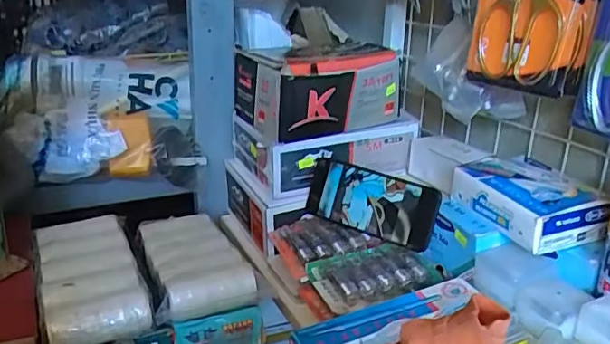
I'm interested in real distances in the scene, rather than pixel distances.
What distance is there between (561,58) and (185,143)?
50.1 centimetres

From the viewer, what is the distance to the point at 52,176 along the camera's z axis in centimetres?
75.8

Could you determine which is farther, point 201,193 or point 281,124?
point 201,193

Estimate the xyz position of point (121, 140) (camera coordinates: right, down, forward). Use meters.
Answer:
(-0.253, -0.043, 0.769)

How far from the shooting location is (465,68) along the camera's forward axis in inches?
25.51

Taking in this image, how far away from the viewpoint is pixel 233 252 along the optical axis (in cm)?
62.3

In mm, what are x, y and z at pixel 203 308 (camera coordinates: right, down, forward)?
(-104, 139, 566)

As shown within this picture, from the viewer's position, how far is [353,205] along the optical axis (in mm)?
684

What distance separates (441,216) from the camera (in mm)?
634

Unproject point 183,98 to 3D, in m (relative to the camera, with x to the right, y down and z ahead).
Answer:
(-0.182, -0.111, 0.833)

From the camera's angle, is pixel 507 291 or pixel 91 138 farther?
pixel 91 138

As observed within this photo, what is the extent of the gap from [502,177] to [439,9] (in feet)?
0.937

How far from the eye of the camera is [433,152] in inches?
29.40

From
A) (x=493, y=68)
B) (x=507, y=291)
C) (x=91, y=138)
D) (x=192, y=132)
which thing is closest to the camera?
(x=507, y=291)

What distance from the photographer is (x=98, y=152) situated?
751 mm

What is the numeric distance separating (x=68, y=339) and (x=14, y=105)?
454 mm

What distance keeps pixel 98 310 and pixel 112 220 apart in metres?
0.190

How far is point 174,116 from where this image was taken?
32.41 inches

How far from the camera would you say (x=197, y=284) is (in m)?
0.567

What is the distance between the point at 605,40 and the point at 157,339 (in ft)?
1.658

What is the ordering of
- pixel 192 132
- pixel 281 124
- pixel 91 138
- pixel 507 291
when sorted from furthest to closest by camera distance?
pixel 192 132 → pixel 91 138 → pixel 281 124 → pixel 507 291

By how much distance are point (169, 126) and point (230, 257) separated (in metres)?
0.284

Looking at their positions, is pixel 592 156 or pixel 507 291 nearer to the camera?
pixel 507 291
